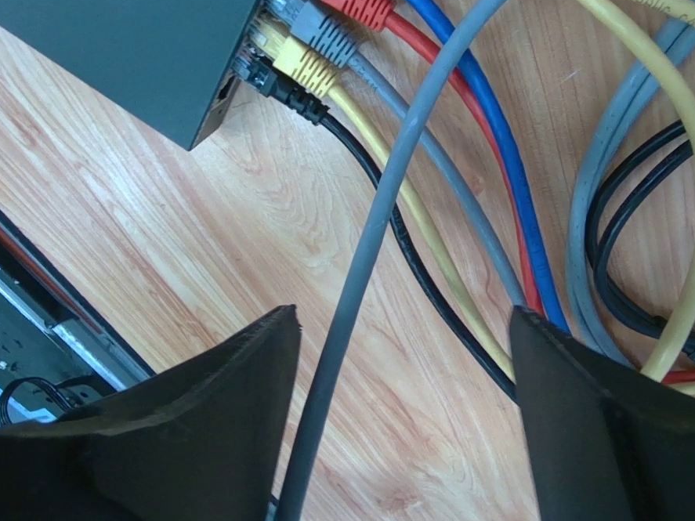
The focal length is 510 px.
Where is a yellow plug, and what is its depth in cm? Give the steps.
Position in the image: (297, 59)
Opposite edges: (252, 27), (332, 87)
Span in the image = sqrt((332 - 252)**2 + (87 - 27)**2) = 100 px
Physical span ~ 3.4 cm
Depth = focal length * physical span / span in the image = 510 * 3.4 / 100 = 17.3 cm
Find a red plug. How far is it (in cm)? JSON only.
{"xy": [356, 1], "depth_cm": 16.5}
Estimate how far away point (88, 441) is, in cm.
5.2
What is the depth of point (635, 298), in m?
0.235
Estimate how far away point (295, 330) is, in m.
0.145
